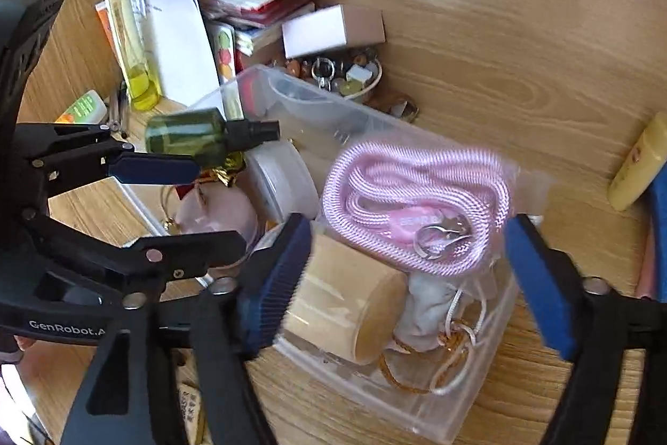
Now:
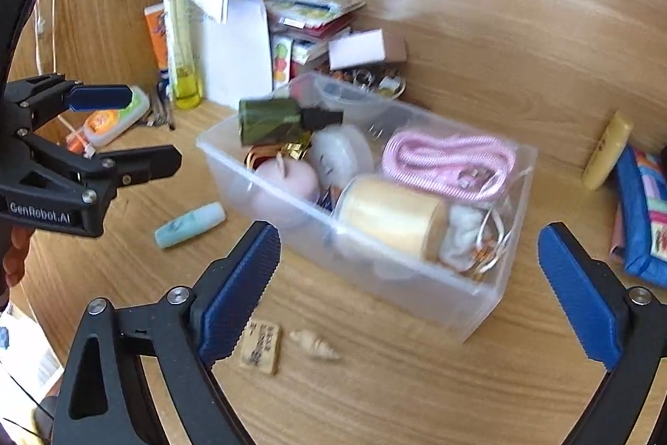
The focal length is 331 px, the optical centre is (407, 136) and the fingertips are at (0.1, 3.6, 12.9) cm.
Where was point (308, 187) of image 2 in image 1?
[241, 222]
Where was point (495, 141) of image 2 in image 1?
[488, 160]
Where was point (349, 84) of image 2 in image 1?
[301, 80]
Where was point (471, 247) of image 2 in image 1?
[437, 328]
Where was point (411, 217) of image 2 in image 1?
[339, 302]
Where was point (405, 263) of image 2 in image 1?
[321, 374]
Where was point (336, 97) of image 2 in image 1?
[290, 96]
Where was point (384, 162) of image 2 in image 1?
[324, 199]
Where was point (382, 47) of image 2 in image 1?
[343, 30]
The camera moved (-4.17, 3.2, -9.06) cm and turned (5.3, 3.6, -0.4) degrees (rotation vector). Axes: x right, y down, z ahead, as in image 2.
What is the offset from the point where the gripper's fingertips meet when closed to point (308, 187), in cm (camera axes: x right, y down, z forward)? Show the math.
In image 1: (241, 222)
Lens distortion: too large to triangulate
Depth ≈ 27.1 cm
Right of the camera ≈ -8.4 cm
Down from the camera ≈ 4.4 cm
From the fingertips = (right, down, depth) − fingertips = (-8.4, 4.4, 27.1) − (0.1, 3.6, 12.9) = (-8.5, 0.8, 14.2) cm
Is that point where the fingertips would close? no
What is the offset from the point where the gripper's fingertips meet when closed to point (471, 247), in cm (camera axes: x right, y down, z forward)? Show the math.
In image 1: (437, 328)
Lens distortion: too large to triangulate
Depth ≈ 23.4 cm
Right of the camera ≈ 4.8 cm
Down from the camera ≈ 8.3 cm
From the fingertips = (right, down, depth) − fingertips = (4.8, 8.3, 23.4) − (0.1, 3.6, 12.9) = (4.7, 4.7, 10.5) cm
Is that point where the fingertips would close? no
